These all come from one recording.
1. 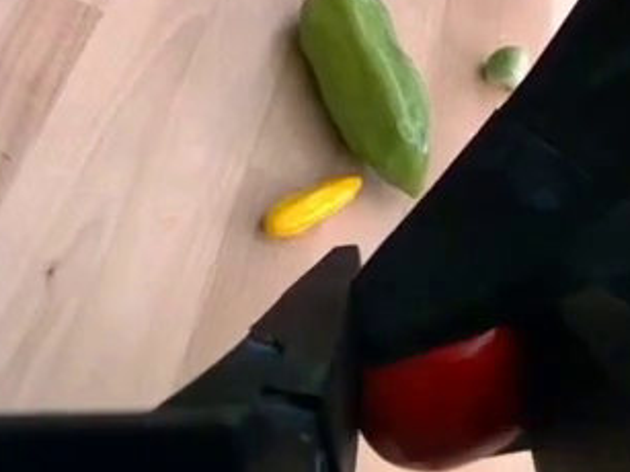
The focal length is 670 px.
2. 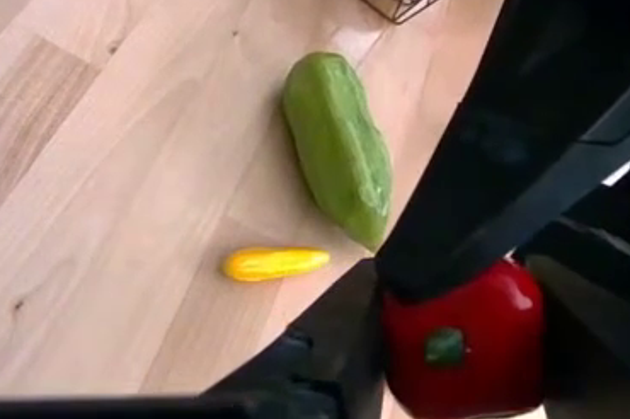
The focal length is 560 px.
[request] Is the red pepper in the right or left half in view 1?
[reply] right
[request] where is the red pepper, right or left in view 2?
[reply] right
